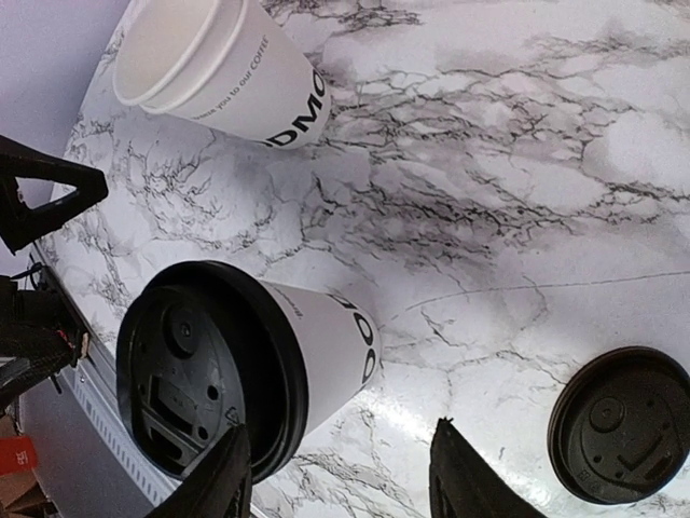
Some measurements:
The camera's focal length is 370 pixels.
- If the camera photo were rotated 360 degrees, which side of the black lid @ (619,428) would the lidless white cup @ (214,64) appear on: right or left? Return JSON.
- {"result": "left"}
- Along the camera's left-right direction, which way would the black lid have to move to get closer to the lidless white cup: right or left? Return JSON.
- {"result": "left"}
- Measuring distance in pixels from the image's bottom edge, which of the lidless white cup or the black lid is farther? Return JSON.
- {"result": "the lidless white cup"}
